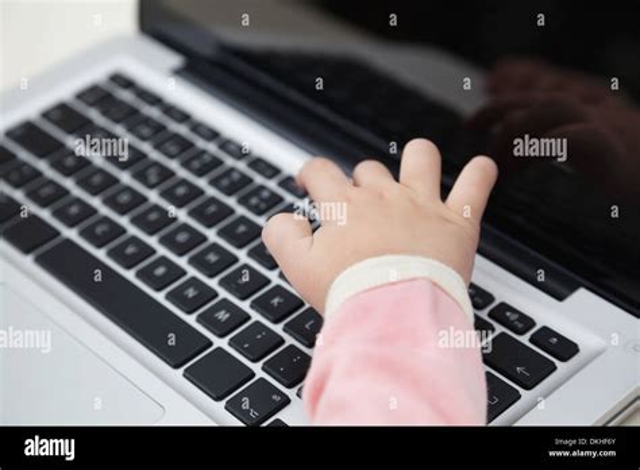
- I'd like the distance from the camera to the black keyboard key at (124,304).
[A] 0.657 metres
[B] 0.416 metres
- A
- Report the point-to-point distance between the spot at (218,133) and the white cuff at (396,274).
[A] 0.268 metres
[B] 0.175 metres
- B
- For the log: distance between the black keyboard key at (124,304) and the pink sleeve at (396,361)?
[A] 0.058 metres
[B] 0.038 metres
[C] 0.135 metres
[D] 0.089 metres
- C
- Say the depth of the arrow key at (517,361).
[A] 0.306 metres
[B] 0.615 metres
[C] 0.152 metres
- B
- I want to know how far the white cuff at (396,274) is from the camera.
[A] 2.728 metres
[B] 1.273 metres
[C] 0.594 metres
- C
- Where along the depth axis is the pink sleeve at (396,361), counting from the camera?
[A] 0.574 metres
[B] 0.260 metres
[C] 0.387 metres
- A
